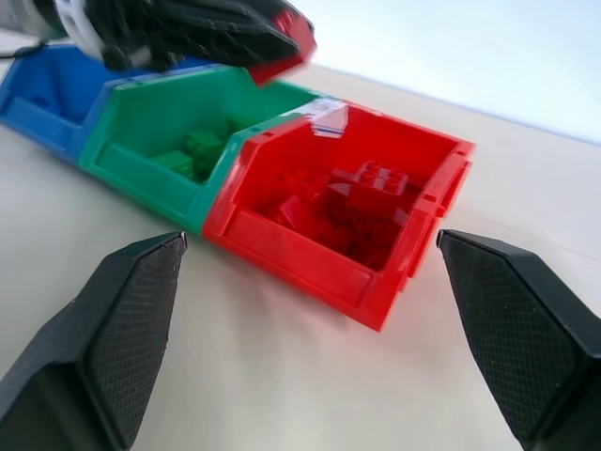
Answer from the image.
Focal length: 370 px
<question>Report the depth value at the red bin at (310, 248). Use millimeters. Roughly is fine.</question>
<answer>211</answer>
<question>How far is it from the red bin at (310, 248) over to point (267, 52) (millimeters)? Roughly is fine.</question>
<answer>104</answer>
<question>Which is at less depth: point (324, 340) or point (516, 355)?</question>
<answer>point (516, 355)</answer>
